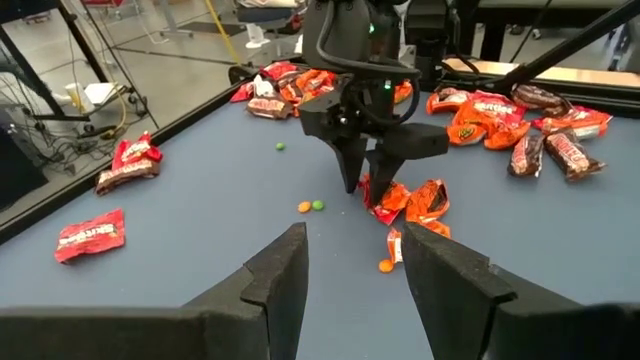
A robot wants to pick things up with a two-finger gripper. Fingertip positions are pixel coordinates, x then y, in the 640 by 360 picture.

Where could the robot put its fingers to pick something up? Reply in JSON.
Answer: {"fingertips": [[503, 154], [549, 164]]}

